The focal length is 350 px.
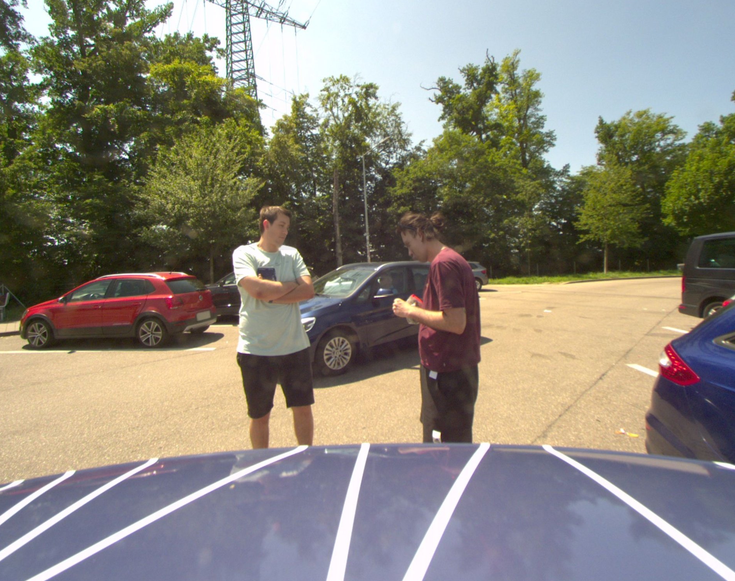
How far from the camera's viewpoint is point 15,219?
478 inches

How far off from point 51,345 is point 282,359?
24.8ft

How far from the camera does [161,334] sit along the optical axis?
6829 millimetres

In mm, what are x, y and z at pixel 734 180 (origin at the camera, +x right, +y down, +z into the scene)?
(24452, -7358, 23190)

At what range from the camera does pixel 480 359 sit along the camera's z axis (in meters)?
1.73

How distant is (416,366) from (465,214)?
94.8 feet

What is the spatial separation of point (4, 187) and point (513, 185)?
1256 inches

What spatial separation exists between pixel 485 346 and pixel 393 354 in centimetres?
46

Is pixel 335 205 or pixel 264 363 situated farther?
pixel 335 205

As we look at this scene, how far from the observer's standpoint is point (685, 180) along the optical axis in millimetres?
26259

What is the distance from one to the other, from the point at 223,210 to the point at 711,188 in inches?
1225

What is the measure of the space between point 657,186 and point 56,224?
5387 centimetres

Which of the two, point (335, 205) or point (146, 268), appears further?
point (335, 205)

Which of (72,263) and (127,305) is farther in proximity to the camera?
(72,263)

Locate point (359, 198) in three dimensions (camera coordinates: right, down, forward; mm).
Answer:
(-690, -7863, 29591)

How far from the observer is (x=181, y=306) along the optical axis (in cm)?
706

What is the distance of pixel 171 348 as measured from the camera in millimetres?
7548

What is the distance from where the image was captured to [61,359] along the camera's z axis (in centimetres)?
696

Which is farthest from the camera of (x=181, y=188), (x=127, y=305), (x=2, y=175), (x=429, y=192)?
(x=429, y=192)

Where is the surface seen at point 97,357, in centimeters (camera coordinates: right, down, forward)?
(-532, 130, 705)

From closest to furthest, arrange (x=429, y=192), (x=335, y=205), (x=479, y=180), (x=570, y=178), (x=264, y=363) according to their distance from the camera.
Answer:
(x=264, y=363) → (x=335, y=205) → (x=479, y=180) → (x=429, y=192) → (x=570, y=178)

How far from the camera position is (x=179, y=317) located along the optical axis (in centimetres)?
704

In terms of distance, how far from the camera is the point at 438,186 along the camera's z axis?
29.3 m
